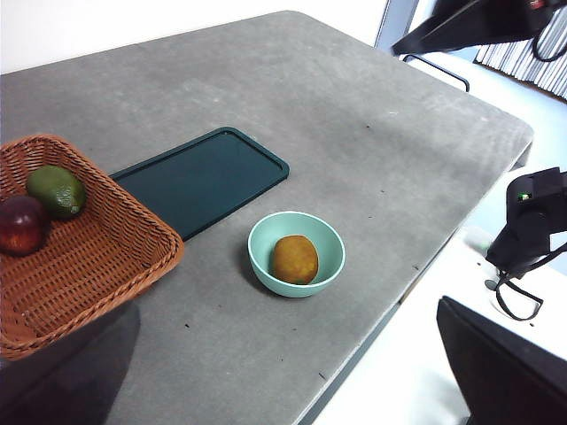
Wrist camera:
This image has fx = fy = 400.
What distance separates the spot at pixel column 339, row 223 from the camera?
611mm

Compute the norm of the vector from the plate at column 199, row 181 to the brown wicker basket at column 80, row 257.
205mm

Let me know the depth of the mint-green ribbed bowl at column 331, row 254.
518mm

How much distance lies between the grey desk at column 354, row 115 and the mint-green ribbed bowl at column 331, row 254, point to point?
429mm

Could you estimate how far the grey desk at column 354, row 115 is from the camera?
849mm

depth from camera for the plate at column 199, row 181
622mm

